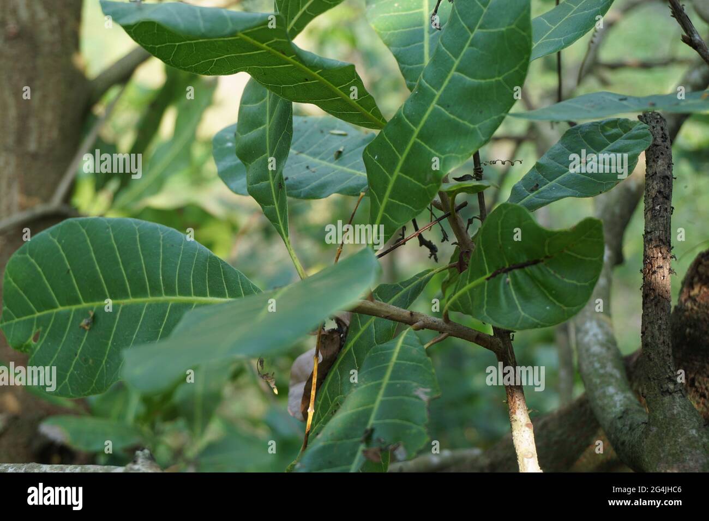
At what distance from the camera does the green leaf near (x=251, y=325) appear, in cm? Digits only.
45.9

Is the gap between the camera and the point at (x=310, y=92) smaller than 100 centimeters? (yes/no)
yes

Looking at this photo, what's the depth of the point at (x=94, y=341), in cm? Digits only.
62.7

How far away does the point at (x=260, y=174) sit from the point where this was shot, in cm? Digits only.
65.6

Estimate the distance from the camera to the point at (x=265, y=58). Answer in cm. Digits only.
57.5

